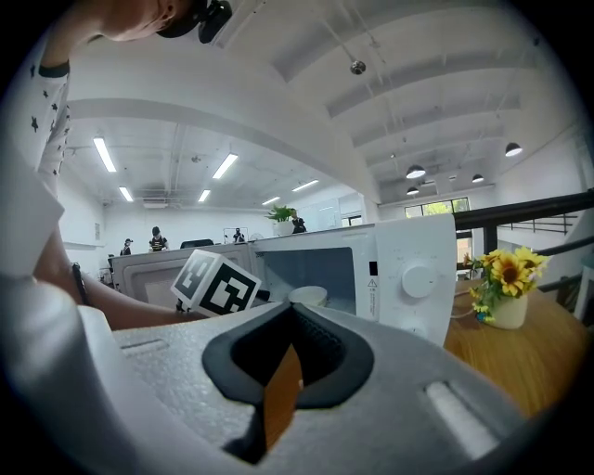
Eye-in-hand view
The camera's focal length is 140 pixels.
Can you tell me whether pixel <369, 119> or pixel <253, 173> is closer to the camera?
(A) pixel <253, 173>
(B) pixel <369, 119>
B
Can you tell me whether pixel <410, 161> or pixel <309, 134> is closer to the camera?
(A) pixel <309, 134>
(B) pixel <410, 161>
A
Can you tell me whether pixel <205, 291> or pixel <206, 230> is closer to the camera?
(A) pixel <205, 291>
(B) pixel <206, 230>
A
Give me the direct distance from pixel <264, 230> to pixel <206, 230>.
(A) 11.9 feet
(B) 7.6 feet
B
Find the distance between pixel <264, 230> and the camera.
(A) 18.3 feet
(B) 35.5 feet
A
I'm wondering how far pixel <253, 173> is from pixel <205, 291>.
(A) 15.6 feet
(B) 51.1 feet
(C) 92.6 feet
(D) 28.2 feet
A
